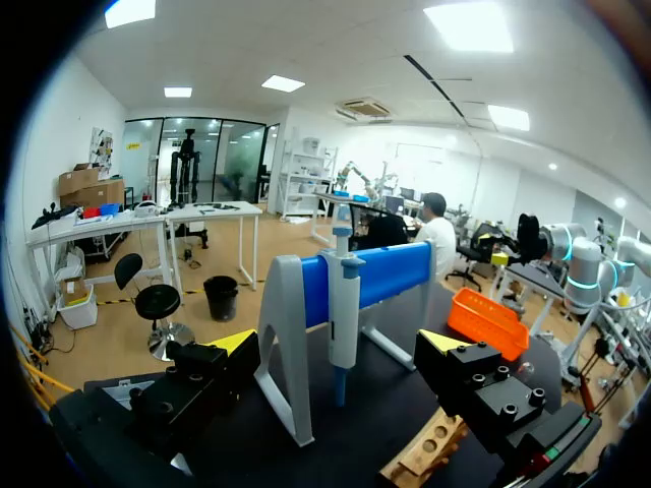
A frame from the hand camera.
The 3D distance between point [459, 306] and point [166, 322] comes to 1.66 metres.
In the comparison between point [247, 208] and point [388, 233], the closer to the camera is point [388, 233].
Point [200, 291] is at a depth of 1.70 metres.
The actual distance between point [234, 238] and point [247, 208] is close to 1.65 metres.
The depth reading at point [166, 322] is 1.10 metres.
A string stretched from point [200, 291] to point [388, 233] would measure 1.69 metres.
